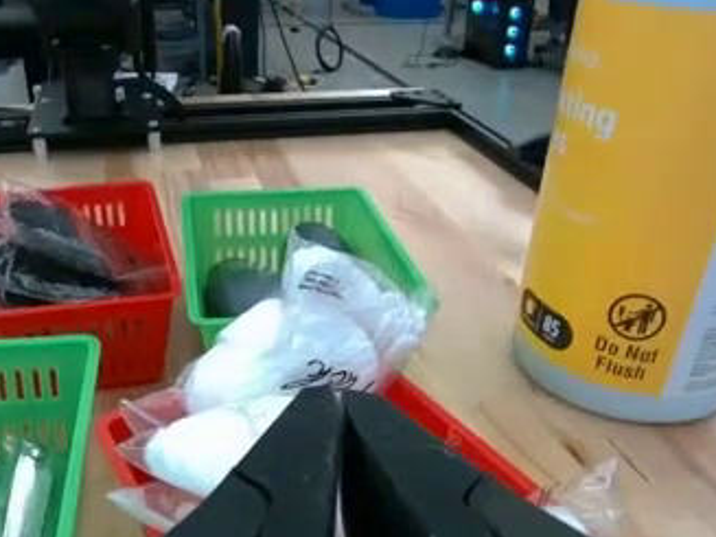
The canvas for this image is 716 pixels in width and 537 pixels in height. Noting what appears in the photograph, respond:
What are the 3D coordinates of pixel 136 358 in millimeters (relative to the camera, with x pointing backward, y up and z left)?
(-338, -44, 109)

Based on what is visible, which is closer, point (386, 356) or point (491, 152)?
point (386, 356)

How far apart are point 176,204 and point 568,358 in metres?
0.33

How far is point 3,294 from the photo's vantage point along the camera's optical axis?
0.32 metres

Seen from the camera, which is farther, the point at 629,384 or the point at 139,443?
the point at 629,384

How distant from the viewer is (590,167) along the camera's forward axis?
12.70 inches

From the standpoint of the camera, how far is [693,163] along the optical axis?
0.30 metres

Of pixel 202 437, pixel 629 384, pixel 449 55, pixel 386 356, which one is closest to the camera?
pixel 202 437

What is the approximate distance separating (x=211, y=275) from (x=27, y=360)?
0.401 feet

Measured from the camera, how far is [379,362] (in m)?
0.25

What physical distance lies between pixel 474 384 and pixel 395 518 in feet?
1.01

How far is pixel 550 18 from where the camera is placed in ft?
16.42

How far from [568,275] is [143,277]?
0.667 feet

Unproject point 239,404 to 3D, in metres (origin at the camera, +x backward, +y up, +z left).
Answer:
(-0.222, -0.043, 0.038)

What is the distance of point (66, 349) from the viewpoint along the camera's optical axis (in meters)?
0.28

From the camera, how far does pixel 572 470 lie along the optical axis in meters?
0.33

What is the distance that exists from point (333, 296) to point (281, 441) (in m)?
0.16

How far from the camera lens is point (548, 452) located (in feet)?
1.09

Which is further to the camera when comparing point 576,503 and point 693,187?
point 693,187

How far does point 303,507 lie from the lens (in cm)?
6.7

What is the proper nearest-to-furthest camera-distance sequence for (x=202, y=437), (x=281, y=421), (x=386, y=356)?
(x=281, y=421) < (x=202, y=437) < (x=386, y=356)

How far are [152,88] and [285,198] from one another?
0.33 metres

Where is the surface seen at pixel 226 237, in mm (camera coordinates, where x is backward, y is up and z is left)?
(-438, 19, 82)
